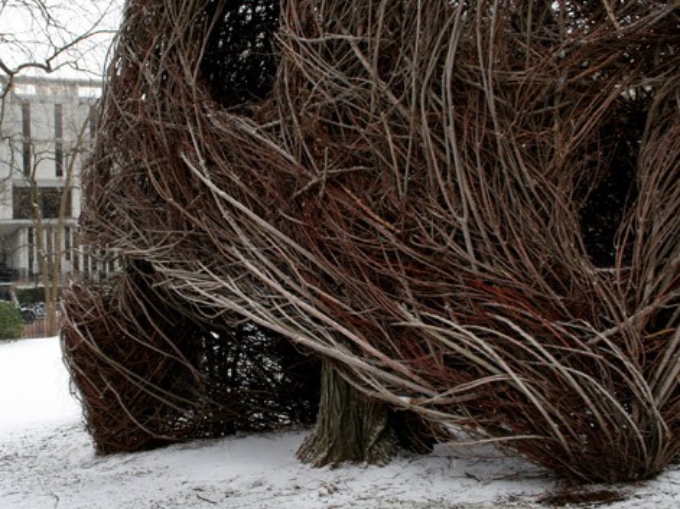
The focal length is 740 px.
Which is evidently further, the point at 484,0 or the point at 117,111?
the point at 117,111

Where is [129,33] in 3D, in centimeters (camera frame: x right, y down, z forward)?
(-132, -139, 456)

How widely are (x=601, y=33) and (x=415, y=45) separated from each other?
766mm

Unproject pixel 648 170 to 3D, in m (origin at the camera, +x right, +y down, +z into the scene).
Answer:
(1.31, -0.36, 3.38)

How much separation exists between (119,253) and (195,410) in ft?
4.42

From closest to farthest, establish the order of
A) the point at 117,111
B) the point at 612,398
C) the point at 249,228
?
the point at 612,398 < the point at 249,228 < the point at 117,111

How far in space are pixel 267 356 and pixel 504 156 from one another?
2.62 m

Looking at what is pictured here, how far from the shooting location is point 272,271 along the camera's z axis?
379 centimetres

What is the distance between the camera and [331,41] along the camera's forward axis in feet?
12.1

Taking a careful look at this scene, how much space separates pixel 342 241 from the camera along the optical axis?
11.7 feet

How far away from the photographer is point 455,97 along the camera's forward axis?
344 centimetres

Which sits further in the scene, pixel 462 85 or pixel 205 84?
pixel 205 84

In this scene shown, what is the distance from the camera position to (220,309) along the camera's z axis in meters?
4.44

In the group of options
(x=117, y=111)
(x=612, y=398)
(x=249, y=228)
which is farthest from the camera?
(x=117, y=111)

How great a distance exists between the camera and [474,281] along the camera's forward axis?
334 cm

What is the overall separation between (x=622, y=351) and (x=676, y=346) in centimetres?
26

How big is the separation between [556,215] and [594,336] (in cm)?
53

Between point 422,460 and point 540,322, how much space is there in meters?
1.38

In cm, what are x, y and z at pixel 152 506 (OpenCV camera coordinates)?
(-99, 134, 386)

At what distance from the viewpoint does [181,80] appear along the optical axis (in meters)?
4.18

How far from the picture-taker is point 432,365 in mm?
3409

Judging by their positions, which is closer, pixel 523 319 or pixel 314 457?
pixel 523 319

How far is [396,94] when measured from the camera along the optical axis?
3.56 metres
